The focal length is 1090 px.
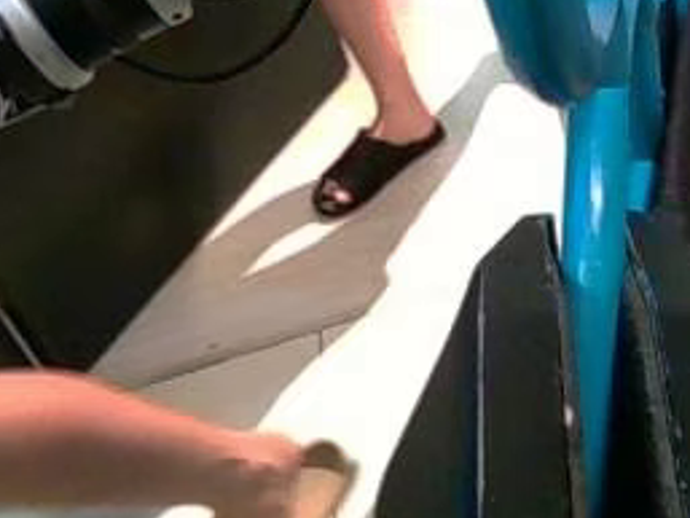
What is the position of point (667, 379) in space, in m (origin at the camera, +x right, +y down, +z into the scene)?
(0.022, 0.008, 0.075)

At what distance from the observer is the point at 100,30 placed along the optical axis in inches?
16.09

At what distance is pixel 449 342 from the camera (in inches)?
3.37

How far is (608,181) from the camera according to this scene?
0.296 ft

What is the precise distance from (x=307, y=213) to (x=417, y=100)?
268 millimetres

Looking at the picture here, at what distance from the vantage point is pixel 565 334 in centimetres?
8.0

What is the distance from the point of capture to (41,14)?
15.83 inches

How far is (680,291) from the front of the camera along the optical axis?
8.3 centimetres

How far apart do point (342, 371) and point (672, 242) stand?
4.496 ft

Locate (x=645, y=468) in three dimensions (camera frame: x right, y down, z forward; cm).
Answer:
(2.0, 1.4, 7.3)

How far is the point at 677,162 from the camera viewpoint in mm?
137

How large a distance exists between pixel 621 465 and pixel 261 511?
99.7 cm

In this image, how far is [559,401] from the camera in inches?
2.92

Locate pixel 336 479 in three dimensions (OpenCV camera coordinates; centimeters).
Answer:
(-0.5, 24.5, 129.5)

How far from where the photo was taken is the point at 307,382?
4.784ft
